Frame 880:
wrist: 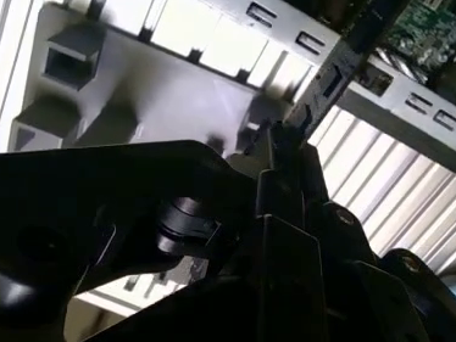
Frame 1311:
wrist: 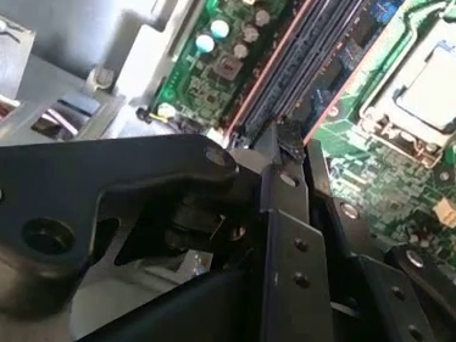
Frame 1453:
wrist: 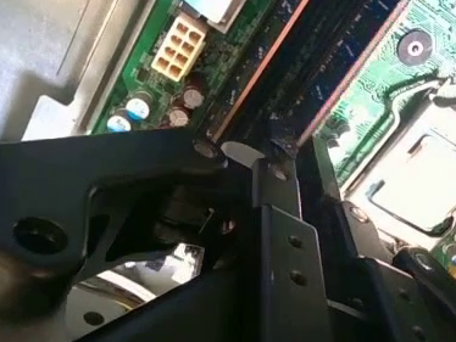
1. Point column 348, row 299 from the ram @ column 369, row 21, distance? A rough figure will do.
It comes to 8 cm.
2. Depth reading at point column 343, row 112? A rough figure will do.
Approximately 17 cm.
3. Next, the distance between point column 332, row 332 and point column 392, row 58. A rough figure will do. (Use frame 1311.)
That's roughly 19 cm.
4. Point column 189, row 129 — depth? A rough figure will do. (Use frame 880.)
Somewhere near 40 cm.
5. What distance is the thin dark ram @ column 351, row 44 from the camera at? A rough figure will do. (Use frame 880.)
Approximately 15 cm.
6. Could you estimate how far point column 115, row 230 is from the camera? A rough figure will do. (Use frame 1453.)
Approximately 10 cm.
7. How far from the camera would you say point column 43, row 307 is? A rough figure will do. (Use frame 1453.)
It's roughly 7 cm from the lens.
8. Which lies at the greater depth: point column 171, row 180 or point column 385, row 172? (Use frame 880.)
My answer is point column 385, row 172.
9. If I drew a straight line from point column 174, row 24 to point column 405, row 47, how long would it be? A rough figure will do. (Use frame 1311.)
That's roughly 11 cm.
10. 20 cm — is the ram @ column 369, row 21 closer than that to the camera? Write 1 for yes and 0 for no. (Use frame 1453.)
1
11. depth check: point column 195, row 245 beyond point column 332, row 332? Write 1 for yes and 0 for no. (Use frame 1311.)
1
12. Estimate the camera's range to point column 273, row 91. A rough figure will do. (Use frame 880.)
About 38 cm.
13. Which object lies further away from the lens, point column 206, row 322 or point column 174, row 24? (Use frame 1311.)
Point column 174, row 24 is more distant.
